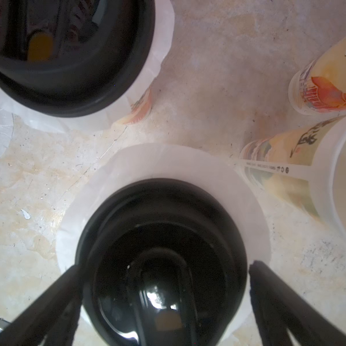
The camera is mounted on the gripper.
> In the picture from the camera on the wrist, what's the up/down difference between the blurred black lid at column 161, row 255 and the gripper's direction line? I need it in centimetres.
1.8 cm up
